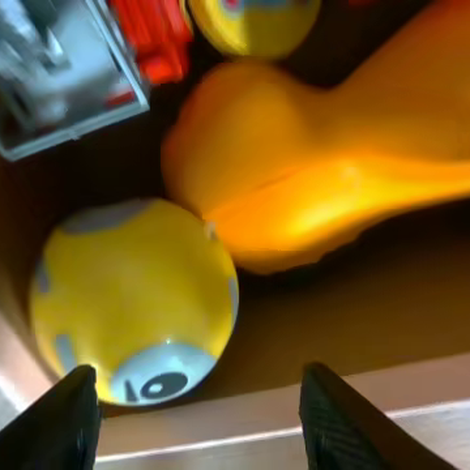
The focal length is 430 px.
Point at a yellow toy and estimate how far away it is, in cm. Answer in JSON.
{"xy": [133, 287], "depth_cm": 10.8}
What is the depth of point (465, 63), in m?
0.10
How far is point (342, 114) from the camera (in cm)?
11.8
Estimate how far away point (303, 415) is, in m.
0.10
